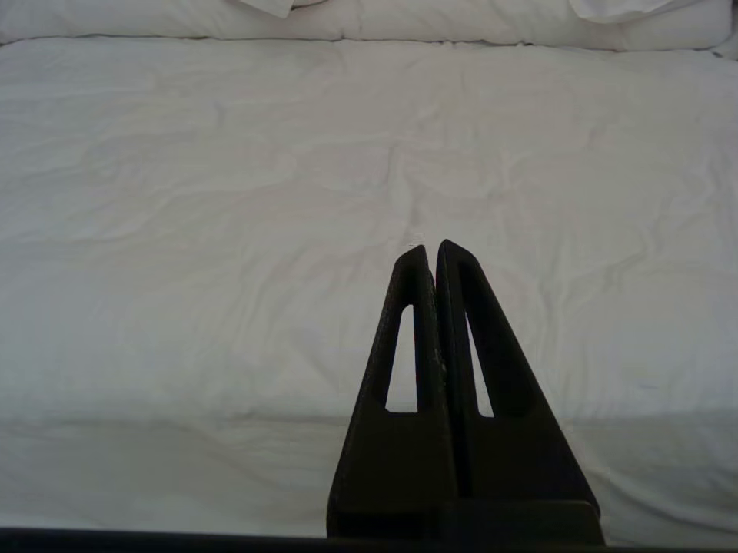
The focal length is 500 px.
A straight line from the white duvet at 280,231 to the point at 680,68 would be 100 cm long.
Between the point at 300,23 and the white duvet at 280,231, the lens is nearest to the white duvet at 280,231.
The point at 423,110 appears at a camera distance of 86 cm.
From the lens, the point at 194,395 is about 44 cm away.
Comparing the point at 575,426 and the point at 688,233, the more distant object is the point at 688,233.
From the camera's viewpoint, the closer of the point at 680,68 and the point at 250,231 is the point at 250,231.
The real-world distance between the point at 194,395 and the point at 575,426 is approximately 34 cm.
